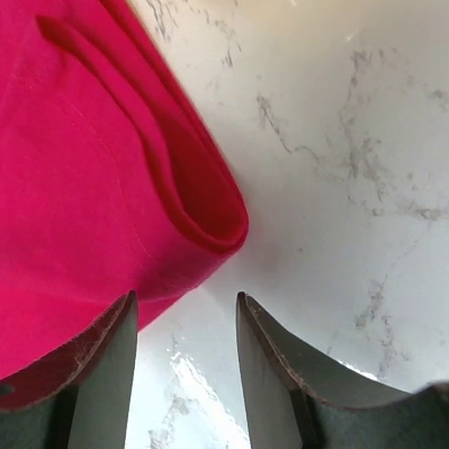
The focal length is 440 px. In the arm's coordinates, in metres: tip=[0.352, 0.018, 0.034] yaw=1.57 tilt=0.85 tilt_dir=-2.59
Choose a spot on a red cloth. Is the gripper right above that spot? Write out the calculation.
Red cloth: at (29, 172)
Spot straight below the gripper: (214, 290)
Error right in the picture ≈ -0.090 m
Error up in the picture ≈ 0.045 m
Picture right, in the arm's axes = (cos(yaw), sin(yaw)) = (cos(1.57), sin(1.57)) = (0.001, 1.000)
Picture up, in the arm's axes = (-sin(yaw), cos(yaw)) = (-1.000, 0.001)
Move = error right · picture right + error up · picture up = -0.090 · (0.001, 1.000) + 0.045 · (-1.000, 0.001) = (-0.045, -0.090) m
Goal = tip + move = (0.352, 0.018) + (-0.045, -0.090) = (0.307, -0.072) m
Length of the move = √((-0.045)² + (-0.090)²) = 0.101 m
Lined up (within 0.02 m)? 0.101 ≥ 0.02, so no
